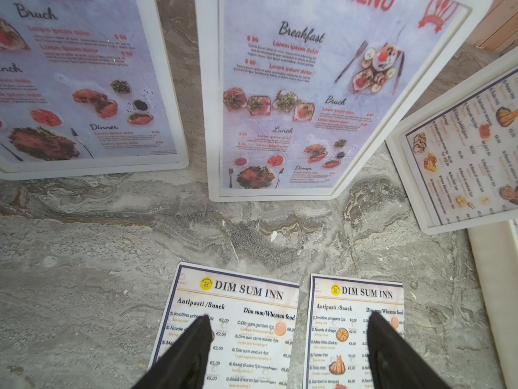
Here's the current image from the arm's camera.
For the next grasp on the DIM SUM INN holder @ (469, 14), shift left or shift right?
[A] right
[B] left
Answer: [A] right
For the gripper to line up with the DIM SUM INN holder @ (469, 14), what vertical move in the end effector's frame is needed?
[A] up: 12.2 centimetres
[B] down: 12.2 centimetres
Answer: [A] up: 12.2 centimetres
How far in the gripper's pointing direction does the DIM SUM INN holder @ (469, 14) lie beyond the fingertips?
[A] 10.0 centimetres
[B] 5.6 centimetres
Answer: [A] 10.0 centimetres
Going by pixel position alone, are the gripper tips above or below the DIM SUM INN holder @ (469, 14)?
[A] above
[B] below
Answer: [B] below
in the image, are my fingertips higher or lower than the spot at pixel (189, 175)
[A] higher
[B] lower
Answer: [B] lower
